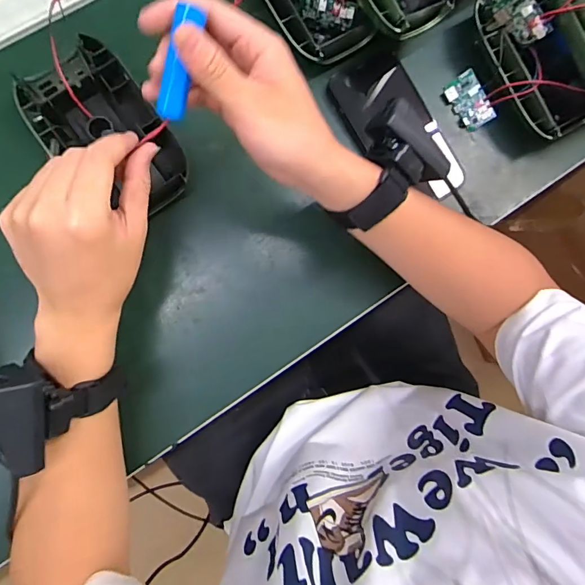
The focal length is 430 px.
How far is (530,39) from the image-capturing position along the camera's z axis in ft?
1.392

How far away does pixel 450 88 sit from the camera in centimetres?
45.1

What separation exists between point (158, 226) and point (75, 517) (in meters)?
0.249

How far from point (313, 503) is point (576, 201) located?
25.77 inches

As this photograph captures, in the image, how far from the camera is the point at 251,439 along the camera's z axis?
57.0 centimetres

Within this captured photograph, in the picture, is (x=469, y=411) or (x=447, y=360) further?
(x=447, y=360)

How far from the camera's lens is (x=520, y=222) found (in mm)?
828

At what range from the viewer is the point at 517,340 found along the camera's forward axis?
0.370 m

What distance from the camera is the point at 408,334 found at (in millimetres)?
581

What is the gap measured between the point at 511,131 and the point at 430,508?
1.276ft

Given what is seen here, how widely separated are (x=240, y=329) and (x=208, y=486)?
0.267m

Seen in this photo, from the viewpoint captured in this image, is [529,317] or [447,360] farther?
[447,360]

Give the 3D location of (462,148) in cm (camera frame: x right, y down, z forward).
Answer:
(17.8, -15.1, 45.4)

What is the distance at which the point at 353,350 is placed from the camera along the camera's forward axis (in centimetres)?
59.2

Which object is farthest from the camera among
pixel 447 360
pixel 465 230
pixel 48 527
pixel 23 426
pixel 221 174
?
pixel 447 360

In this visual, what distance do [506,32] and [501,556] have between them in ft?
1.471

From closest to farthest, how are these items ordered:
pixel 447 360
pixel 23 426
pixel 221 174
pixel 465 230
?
pixel 23 426
pixel 465 230
pixel 221 174
pixel 447 360

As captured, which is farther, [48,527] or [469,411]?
[469,411]

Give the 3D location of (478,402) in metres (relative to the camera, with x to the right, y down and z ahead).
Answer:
(0.168, 0.100, 0.392)

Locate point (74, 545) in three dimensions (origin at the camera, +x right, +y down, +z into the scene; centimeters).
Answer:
(-16.0, 18.6, 31.8)

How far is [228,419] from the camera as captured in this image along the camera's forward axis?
56.4 centimetres

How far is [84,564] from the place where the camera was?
0.322 m

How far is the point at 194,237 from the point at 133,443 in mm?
201
